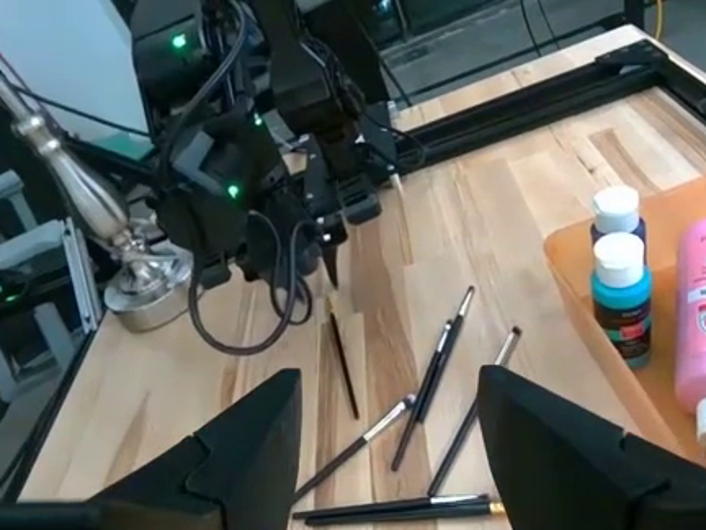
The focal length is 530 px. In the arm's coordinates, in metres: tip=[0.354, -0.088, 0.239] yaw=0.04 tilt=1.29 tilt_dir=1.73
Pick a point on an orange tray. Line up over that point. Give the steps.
Orange tray: pixel (584, 311)
Where the gripper would land: below the image
Gap right in the image ~ 0.078 m
Gap up in the image ~ 0.181 m
Image right, in the arm's axes = (cos(yaw), sin(yaw)) = (cos(0.04), sin(0.04)) = (0.999, 0.040)
Image up, in the arm's axes = (-sin(yaw), cos(yaw)) = (-0.040, 0.999)
Move = gap right * image right + gap up * image up = 0.078 * (0.999, 0.040) + 0.181 * (-0.040, 0.999) = (0.071, 0.184) m
Target = tip + move = (0.354, -0.088) + (0.071, 0.184) = (0.425, 0.096) m
Distance to move = sqrt(0.071**2 + 0.184**2) = 0.197 m
Lined up already (within 0.02 m)? 0.197 >= 0.02, so no
